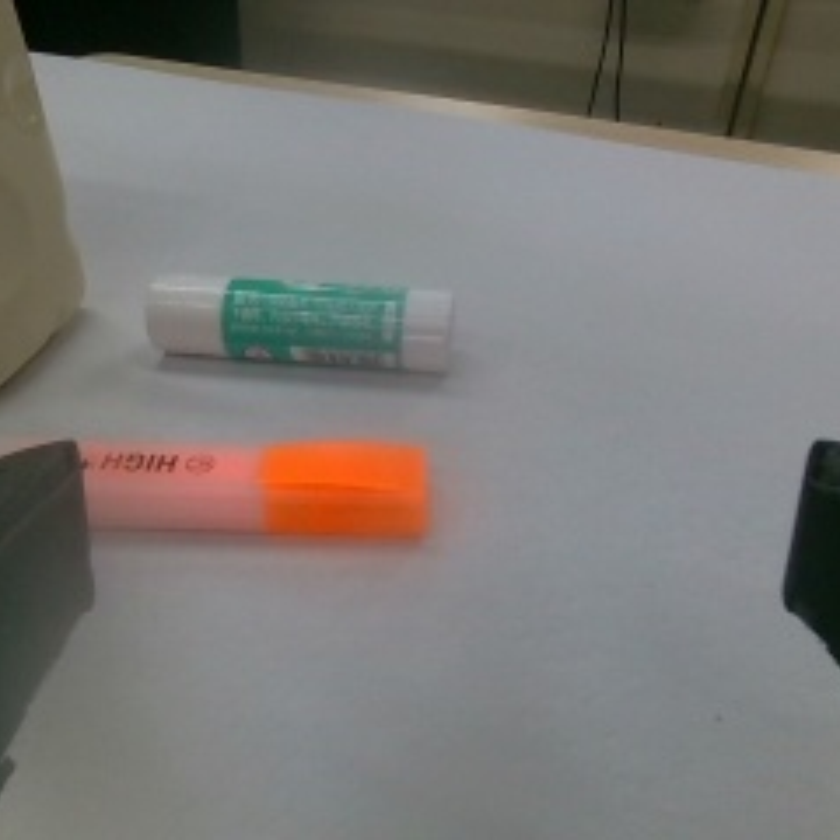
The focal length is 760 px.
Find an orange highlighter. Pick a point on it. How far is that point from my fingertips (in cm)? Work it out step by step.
Where the fingertips would meet: at (426, 463), depth ≈ 11.2 cm
Orange highlighter: at (327, 488), depth ≈ 18.2 cm
Ahead = object depth - fingertip depth = 18.2 - 11.2 = 7.0 cm
Right of the fingertips ≈ -1.8 cm
Down from the fingertips ≈ 1.0 cm
Distance = √(ahead² + right² + down²) = √(7.0² + (-1.8)² + 1.0²) = 7.3 cm
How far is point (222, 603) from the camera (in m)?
0.172
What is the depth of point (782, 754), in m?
0.141
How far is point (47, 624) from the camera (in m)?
0.077
